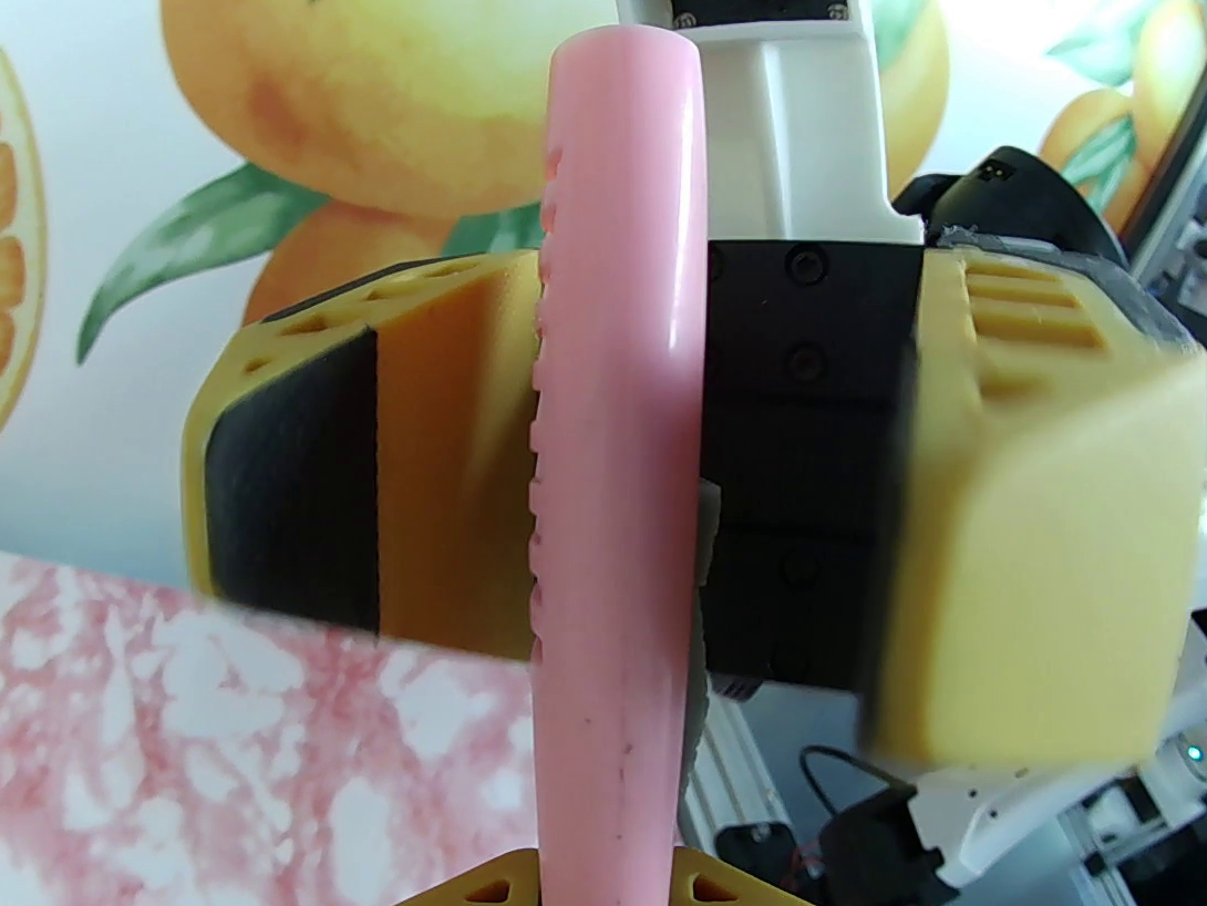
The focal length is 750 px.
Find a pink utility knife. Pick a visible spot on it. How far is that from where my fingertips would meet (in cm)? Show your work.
Where the fingertips would meet: pixel (560, 856), depth ≈ 9.2 cm
Pink utility knife: pixel (619, 408), depth ≈ 5.3 cm
Forward = object depth - fingertip depth = 5.3 - 9.2 = -3.9 cm
Right of the fingertips ≈ 0.7 cm
Down from the fingertips ≈ -5.3 cm
Straight-line distance = √(forward² + right² + down²) = √((-3.9)² + 0.7² + (-5.3)²) = 6.6 cm
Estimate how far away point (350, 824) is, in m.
0.385
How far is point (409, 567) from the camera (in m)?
0.075
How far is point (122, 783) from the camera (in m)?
0.326
